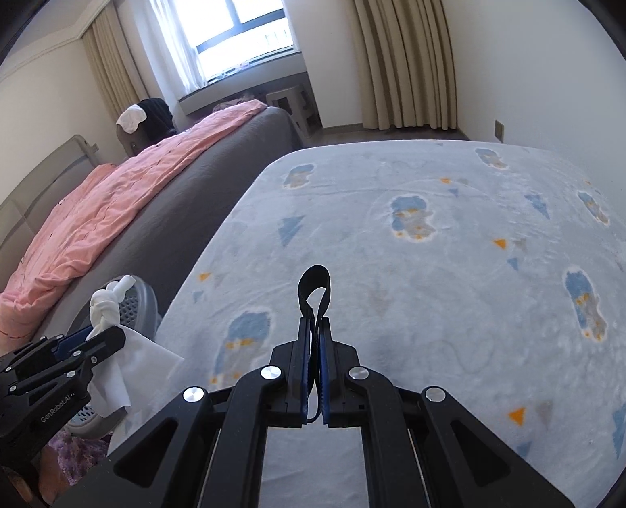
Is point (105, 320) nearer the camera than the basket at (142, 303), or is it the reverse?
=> Point (105, 320), I think.
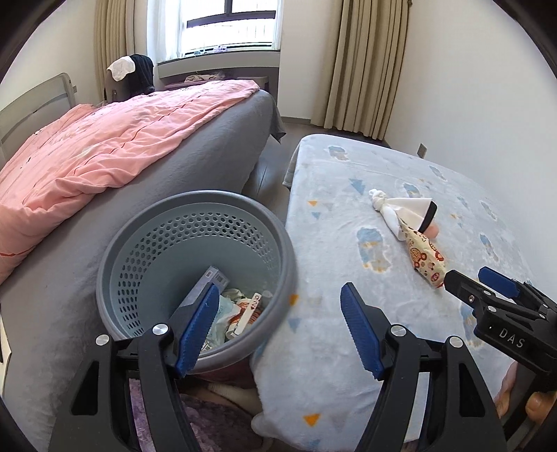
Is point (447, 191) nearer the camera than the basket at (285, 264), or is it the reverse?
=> The basket at (285, 264), I think.
